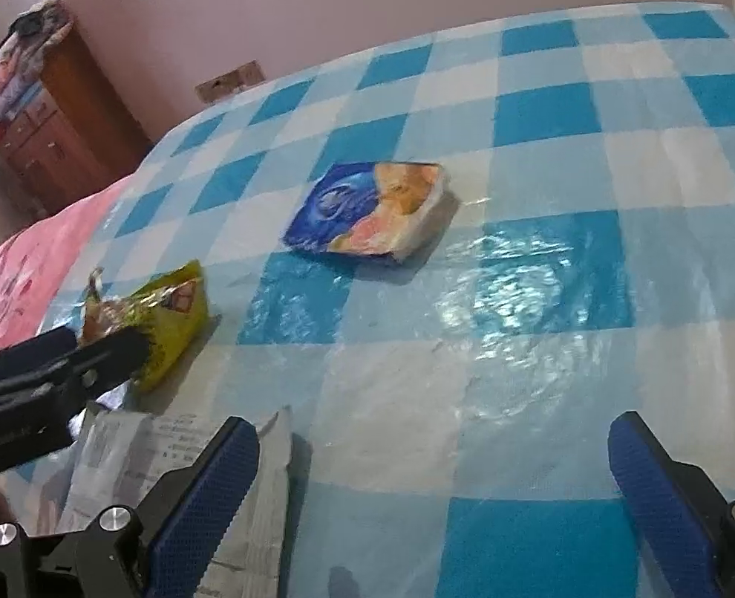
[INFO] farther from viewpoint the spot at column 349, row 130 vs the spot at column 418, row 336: the spot at column 349, row 130
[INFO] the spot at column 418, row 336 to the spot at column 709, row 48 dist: 0.264 m
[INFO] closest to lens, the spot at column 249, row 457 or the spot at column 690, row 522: the spot at column 690, row 522
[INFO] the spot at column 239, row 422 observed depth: 0.109 m
